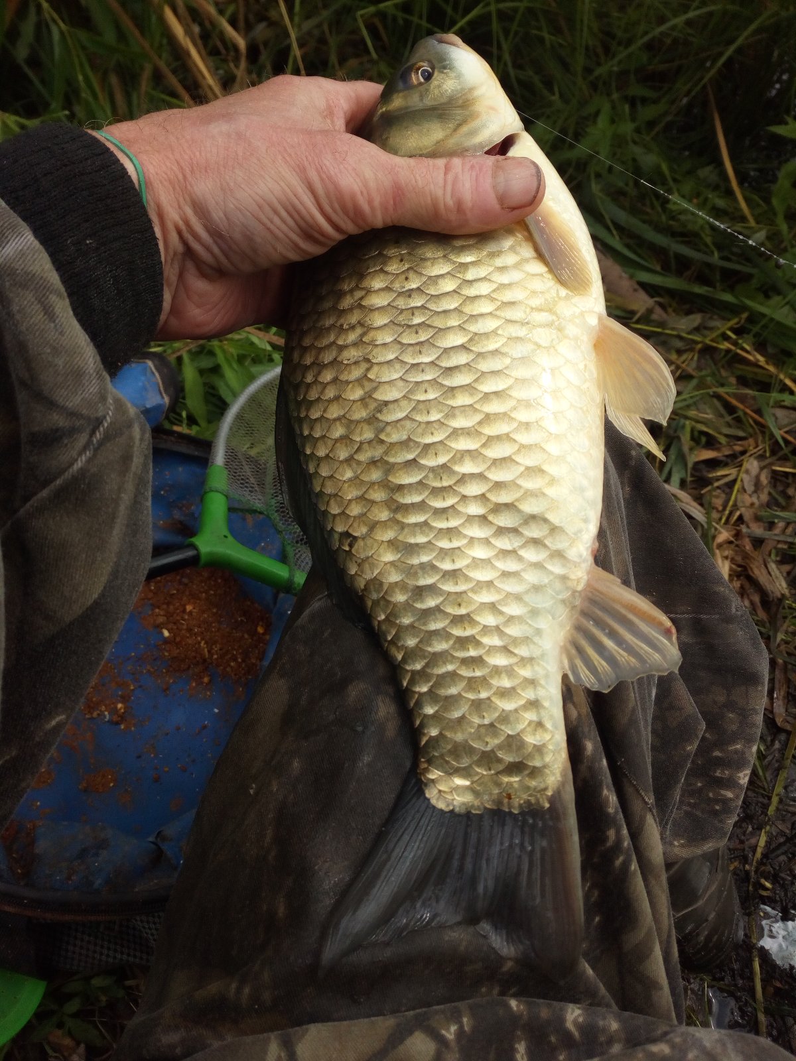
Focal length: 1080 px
**Question:** pixel [294, 240] or pixel [97, 506] nearer to camera
**Answer:** Pixel [97, 506] is closer to the camera.

**Question:** What's the depth of the green rubber wristband in this frame?
**Answer:** The camera is 47 centimeters from the green rubber wristband.

**Question:** Find the distance between pixel [544, 530] and the camera.
**Answer:** It's about 41 centimeters away.

**Question:** What's the as-the-crow-flies distance from the green rubber wristband near [131, 158] to pixel [294, 240]?
**Answer:** I'd say 8 centimeters.

**Question:** Any idea how far pixel [97, 506] is from pixel [544, 530]?
**Answer:** I'd say 16 centimeters.

